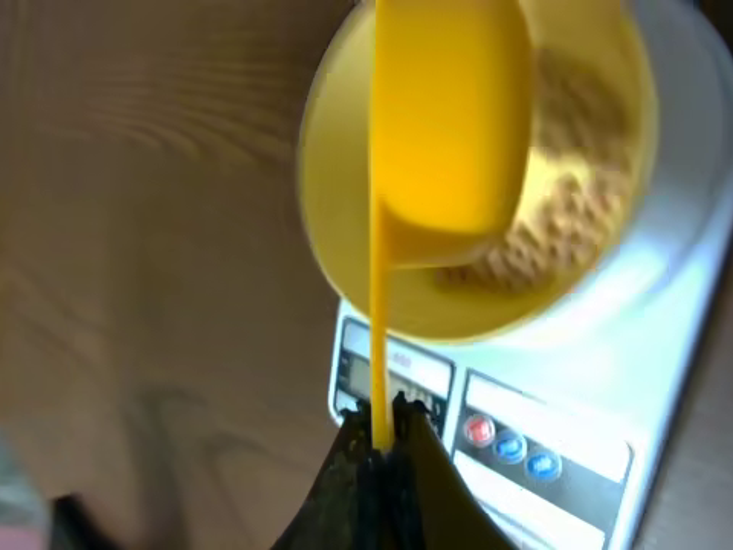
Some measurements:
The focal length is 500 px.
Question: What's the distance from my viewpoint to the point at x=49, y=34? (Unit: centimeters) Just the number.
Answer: 64

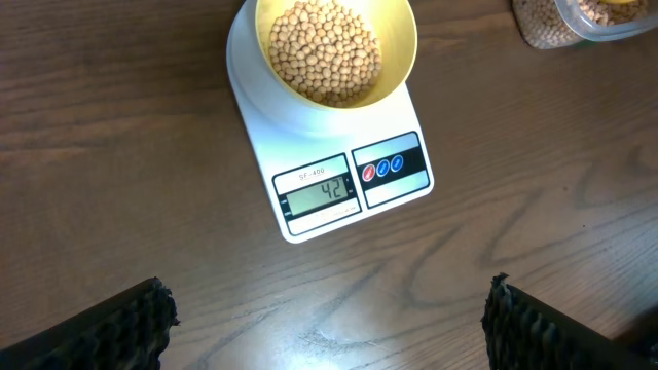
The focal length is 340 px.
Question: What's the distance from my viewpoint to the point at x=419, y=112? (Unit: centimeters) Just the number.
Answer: 34

